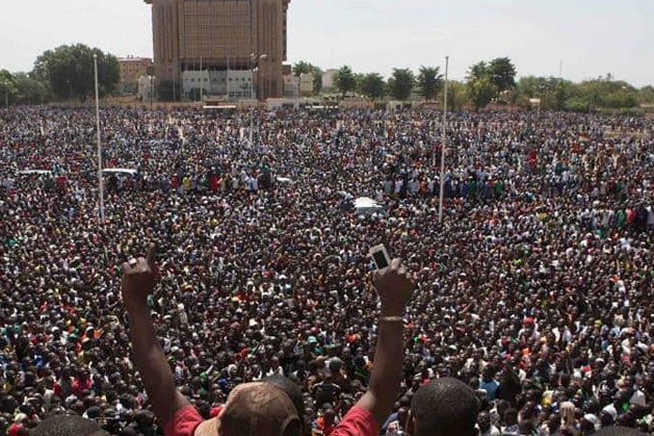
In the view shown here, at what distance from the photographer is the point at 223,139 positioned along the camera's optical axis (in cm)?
4155

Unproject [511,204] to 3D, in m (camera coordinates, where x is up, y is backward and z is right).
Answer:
(0.43, -24.67, 6.10)

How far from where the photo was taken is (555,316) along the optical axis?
12.9 m

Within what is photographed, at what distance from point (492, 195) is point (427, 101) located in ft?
148

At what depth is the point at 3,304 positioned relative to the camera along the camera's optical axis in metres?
12.4

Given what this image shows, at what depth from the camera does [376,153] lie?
34541 mm

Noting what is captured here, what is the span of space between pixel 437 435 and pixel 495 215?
65.2 ft

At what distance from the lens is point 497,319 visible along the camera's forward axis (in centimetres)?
1248

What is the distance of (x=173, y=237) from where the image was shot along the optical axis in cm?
1844

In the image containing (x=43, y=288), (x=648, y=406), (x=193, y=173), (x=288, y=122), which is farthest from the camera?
(x=288, y=122)

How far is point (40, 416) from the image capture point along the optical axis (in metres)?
7.05

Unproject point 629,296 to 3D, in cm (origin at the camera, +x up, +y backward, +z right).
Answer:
(-148, -1399, 567)

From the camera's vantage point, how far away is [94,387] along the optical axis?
864 centimetres

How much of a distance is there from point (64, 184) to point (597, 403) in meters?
22.3

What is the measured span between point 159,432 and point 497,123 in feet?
152

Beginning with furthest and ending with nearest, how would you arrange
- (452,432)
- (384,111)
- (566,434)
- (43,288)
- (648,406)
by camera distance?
(384,111) → (43,288) → (648,406) → (566,434) → (452,432)

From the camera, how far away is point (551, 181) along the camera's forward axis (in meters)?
27.9

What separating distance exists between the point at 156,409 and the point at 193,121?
168 feet

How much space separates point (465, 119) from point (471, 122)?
3.02 meters

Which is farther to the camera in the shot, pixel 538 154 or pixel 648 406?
pixel 538 154

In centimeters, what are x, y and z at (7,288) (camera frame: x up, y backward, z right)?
(-133, -1329, -603)

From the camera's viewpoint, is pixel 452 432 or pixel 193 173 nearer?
pixel 452 432
